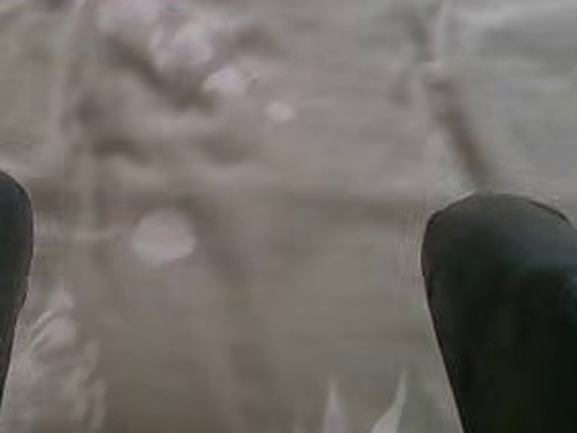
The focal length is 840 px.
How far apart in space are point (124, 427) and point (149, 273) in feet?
0.169

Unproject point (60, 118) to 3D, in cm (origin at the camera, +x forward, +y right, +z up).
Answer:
(29.4, -8.3, 3.6)

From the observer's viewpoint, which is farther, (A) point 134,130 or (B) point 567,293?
(A) point 134,130

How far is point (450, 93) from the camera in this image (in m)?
0.319

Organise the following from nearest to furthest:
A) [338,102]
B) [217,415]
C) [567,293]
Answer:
[567,293]
[217,415]
[338,102]

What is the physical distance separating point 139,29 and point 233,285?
105mm

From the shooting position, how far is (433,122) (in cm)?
31.5

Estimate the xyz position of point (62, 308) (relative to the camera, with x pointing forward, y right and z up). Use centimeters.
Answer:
(27.6, -7.7, -3.1)

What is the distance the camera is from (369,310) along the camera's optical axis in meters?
0.289

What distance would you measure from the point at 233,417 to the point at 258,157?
0.090 m

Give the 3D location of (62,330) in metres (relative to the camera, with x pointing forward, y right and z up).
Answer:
(0.274, -0.076, -0.039)

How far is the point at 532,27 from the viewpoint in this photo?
13.11 inches

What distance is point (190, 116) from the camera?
30.0 cm

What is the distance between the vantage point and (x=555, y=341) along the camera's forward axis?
0.244 ft

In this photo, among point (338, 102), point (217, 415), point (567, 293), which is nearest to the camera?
point (567, 293)

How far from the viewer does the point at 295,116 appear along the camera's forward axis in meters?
0.306

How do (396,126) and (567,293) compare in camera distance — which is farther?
(396,126)

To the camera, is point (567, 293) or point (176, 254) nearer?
point (567, 293)

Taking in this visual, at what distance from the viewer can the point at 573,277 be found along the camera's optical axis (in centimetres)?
7.7

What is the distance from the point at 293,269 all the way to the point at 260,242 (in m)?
0.014

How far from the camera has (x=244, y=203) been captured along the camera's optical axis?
0.292m

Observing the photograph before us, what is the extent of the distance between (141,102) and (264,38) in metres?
0.054

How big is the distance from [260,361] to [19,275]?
18.7 centimetres
